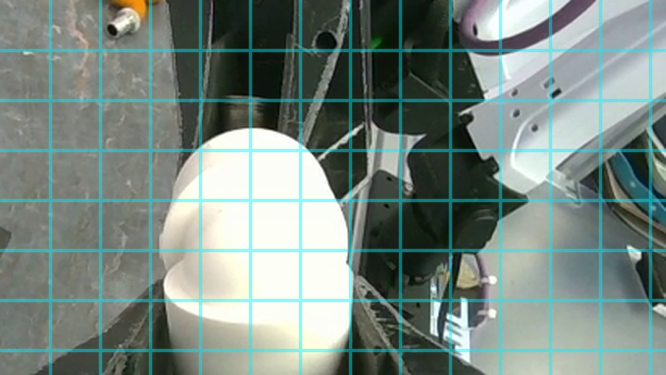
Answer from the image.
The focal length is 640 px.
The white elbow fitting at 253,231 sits 4 centimetres from the gripper's fingertips.
